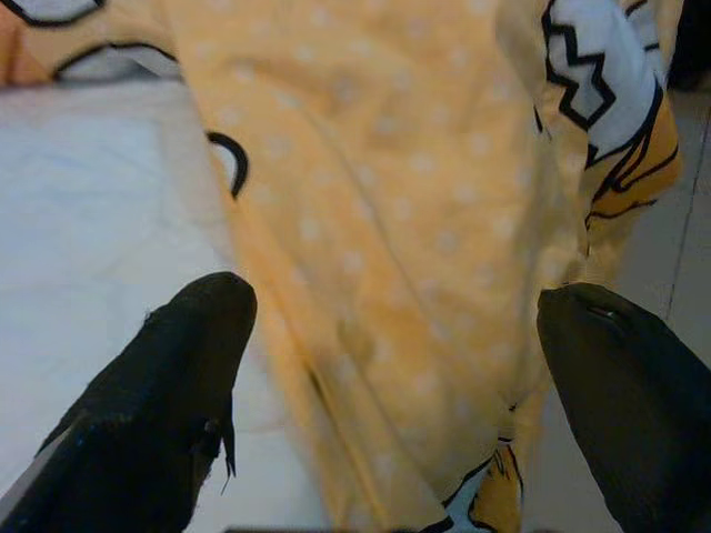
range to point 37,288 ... 24 cm
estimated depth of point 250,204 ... 21 cm
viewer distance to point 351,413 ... 19 cm
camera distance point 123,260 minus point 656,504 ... 18 cm
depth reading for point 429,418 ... 21 cm
